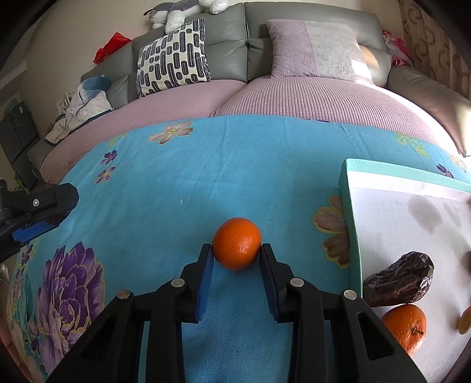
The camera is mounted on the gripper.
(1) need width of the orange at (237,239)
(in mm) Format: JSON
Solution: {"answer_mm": 30}
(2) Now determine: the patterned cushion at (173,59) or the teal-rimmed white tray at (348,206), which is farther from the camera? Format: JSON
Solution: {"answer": "patterned cushion"}
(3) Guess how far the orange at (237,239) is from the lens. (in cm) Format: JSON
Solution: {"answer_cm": 10.8}
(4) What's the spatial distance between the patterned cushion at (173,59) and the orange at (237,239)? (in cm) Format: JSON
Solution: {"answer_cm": 85.5}
